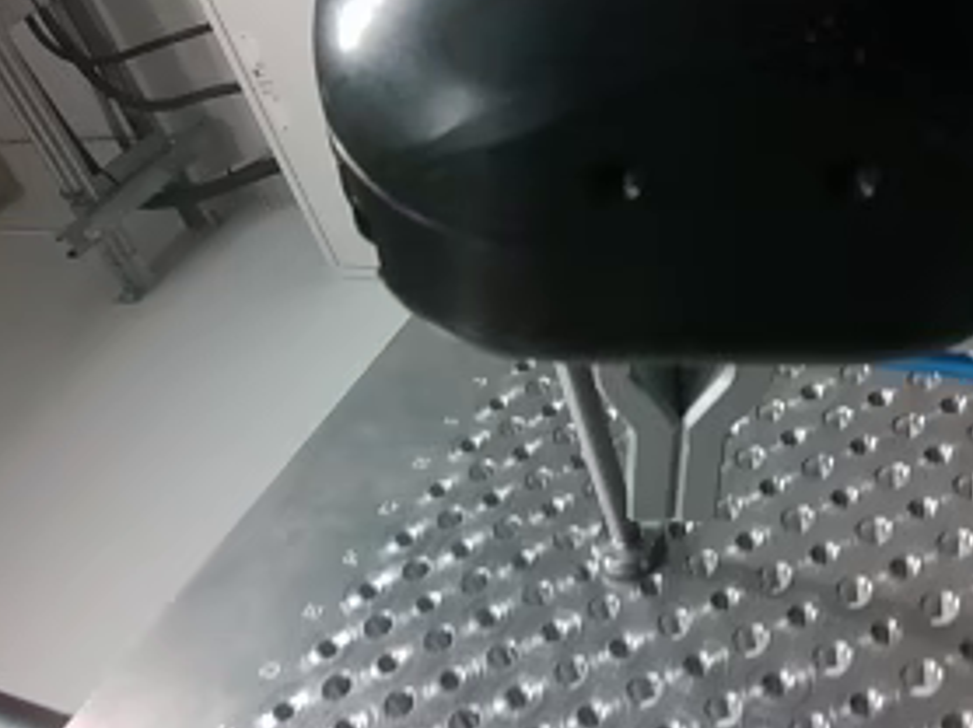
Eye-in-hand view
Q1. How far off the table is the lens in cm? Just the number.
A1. 21.3

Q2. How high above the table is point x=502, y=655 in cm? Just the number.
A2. 0.0

